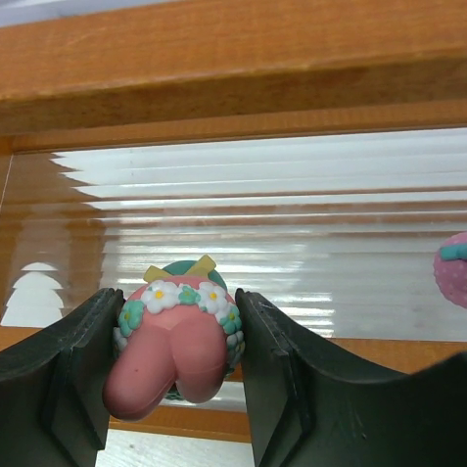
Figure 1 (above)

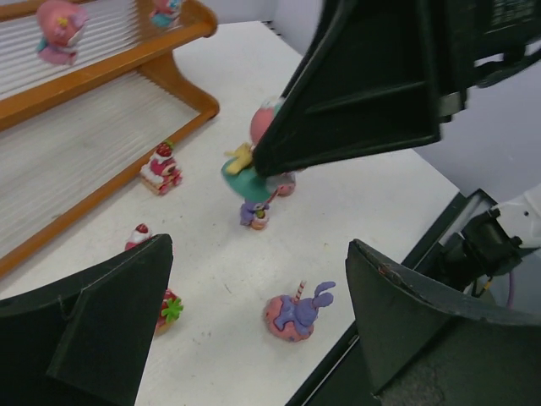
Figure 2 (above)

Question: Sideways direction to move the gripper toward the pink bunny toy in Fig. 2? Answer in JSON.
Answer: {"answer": "left"}

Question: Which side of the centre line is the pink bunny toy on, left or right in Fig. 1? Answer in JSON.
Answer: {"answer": "right"}

